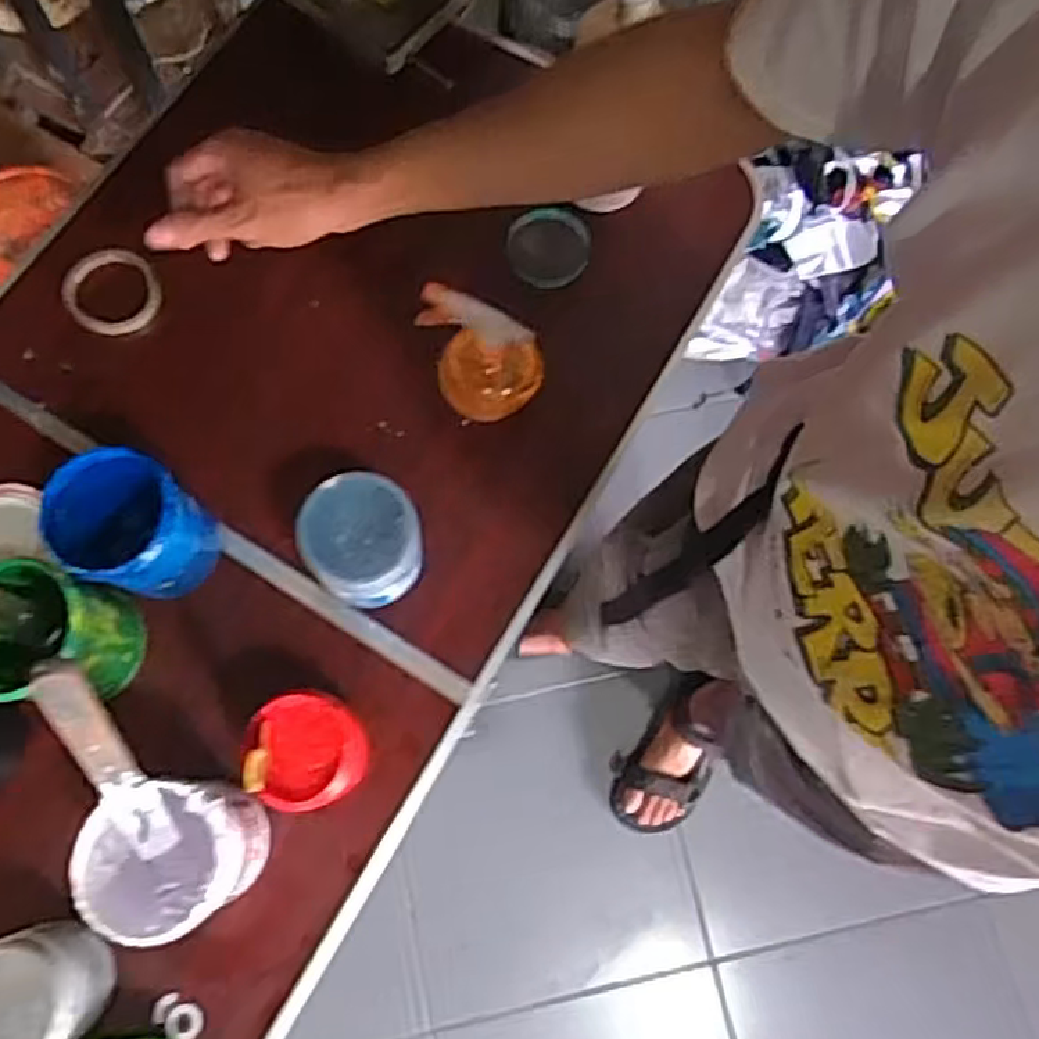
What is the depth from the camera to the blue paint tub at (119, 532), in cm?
75.5
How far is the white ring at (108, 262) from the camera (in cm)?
90.8
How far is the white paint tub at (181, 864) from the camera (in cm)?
66.7
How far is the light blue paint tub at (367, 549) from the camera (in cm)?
77.2
